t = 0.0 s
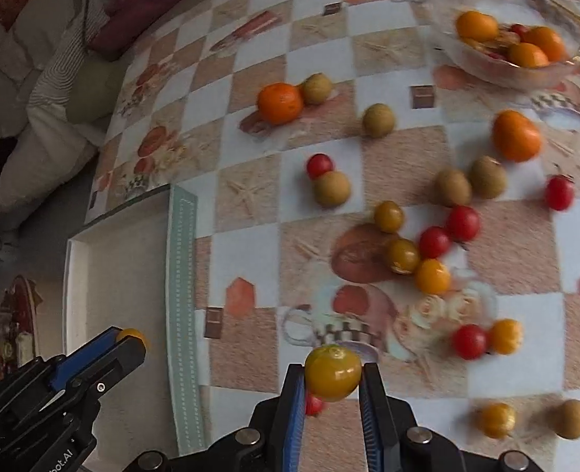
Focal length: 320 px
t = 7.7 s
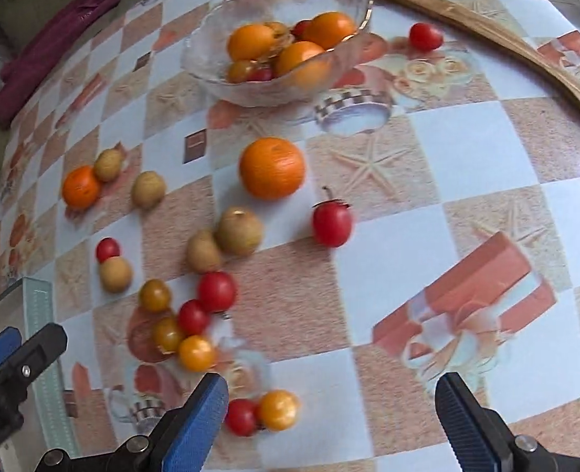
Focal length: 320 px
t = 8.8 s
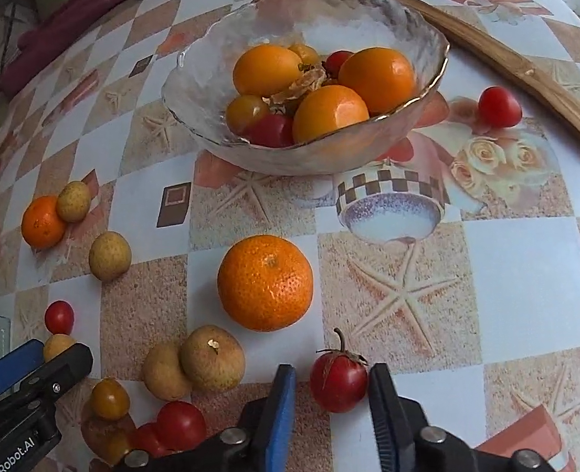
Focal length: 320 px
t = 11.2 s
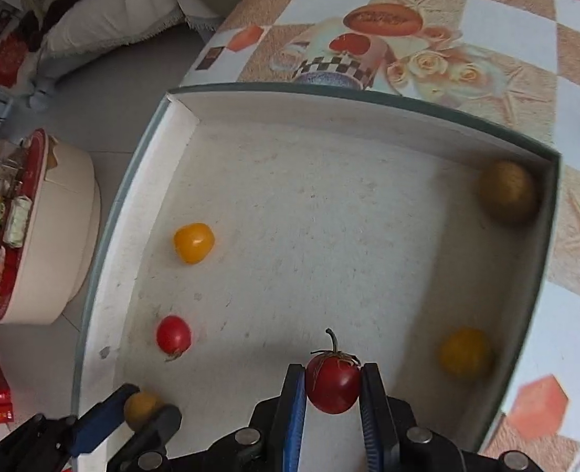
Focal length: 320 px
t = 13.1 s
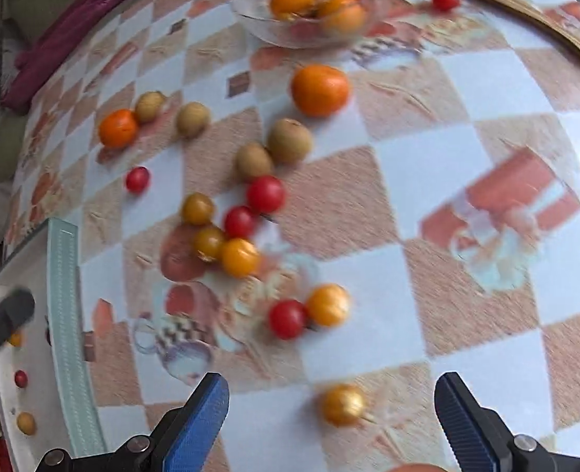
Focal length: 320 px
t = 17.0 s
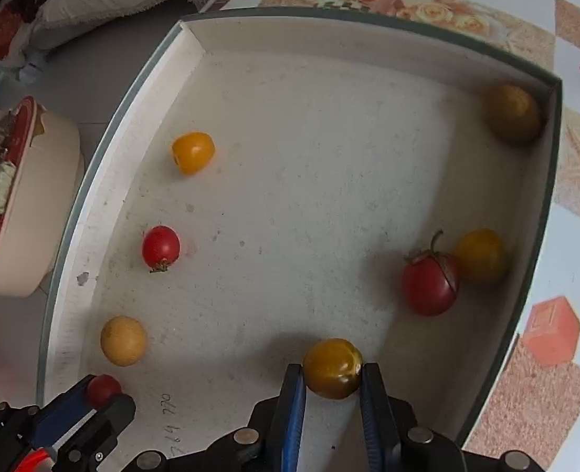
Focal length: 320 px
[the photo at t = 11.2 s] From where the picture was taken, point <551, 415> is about 9.1 cm away.
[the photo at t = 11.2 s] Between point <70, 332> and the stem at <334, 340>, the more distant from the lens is point <70, 332>.
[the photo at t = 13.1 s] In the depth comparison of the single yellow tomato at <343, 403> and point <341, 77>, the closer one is the single yellow tomato at <343, 403>.
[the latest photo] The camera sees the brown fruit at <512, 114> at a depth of 10.4 cm.
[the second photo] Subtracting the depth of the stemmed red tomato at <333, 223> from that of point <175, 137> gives 7.8 cm.
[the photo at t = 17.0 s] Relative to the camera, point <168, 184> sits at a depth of 17.1 cm.
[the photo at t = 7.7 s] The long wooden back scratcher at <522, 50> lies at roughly 15.9 cm from the camera.
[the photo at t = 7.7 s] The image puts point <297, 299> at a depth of 17.3 cm.
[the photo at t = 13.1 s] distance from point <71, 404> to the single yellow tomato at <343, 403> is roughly 21.8 cm
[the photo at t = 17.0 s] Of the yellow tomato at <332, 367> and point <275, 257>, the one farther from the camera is point <275, 257>.
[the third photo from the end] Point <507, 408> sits 10.2 cm from the camera.
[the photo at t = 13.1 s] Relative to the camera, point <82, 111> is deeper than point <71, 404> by 14.3 cm.
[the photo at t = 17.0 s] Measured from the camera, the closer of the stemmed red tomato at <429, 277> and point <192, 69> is the stemmed red tomato at <429, 277>.
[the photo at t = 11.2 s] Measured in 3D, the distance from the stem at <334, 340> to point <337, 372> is 3.0 cm.
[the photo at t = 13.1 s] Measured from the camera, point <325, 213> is 18.3 cm away.
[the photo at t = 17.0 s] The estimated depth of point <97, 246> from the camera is 17.3 cm.
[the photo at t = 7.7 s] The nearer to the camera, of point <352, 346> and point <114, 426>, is point <352, 346>.
